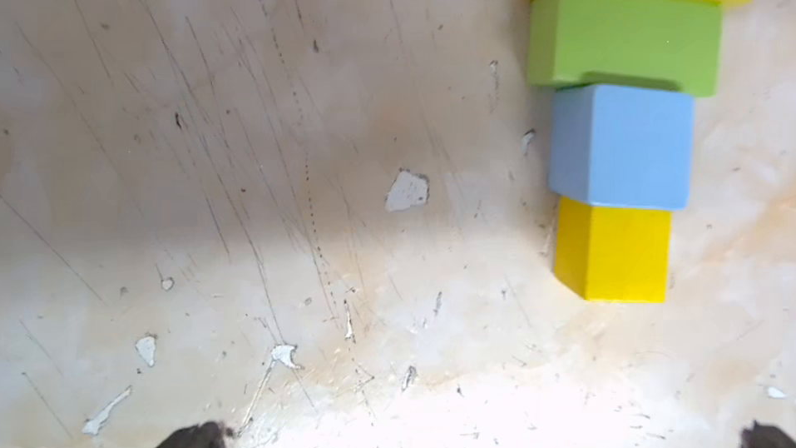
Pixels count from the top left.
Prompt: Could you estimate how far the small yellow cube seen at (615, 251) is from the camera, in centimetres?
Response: 15.2cm.

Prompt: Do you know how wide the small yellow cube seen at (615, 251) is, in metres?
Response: Looks like 0.031m.

